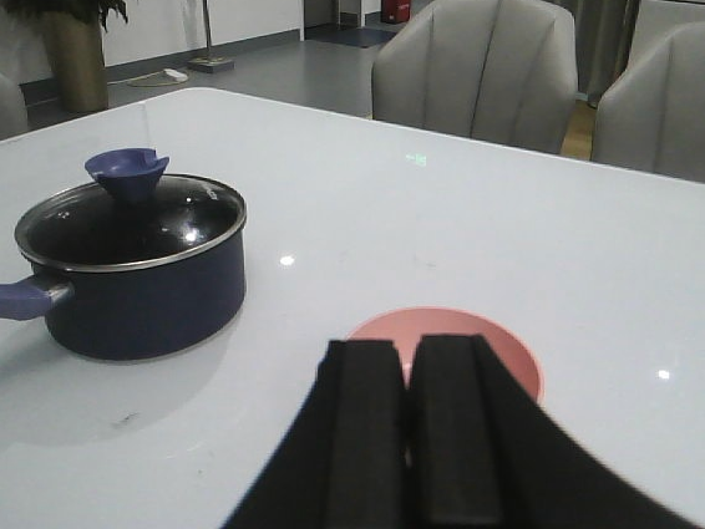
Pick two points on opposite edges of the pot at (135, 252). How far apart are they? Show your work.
Real size ≈ 17.9 cm
Edge pixels: (28, 211), (238, 308)
Size in pixels = √((238 - 28)² + (308 - 211)²) = 231 px
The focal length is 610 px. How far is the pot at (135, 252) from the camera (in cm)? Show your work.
Distance from the camera = focal length · real size / size in pixels = 610 · 17.9 / 231 = 47.3 cm
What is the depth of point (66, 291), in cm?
43.6
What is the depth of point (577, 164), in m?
0.90
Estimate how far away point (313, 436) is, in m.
0.08
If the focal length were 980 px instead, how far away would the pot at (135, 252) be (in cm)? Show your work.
Distance from the camera = focal length · real size / size in pixels = 980 · 17.9 / 231 = 75.9 cm
